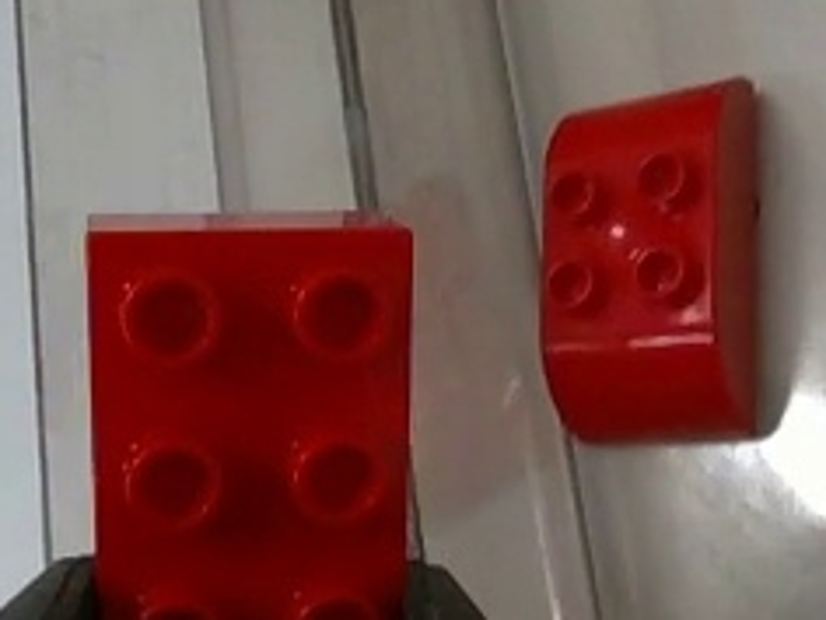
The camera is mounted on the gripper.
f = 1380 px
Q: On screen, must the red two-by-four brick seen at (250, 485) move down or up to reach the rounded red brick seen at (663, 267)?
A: up
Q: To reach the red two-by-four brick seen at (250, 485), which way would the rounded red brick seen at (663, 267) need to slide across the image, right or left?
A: left
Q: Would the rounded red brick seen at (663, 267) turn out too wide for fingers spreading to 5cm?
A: no
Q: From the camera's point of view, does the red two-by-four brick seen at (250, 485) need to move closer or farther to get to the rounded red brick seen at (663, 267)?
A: farther
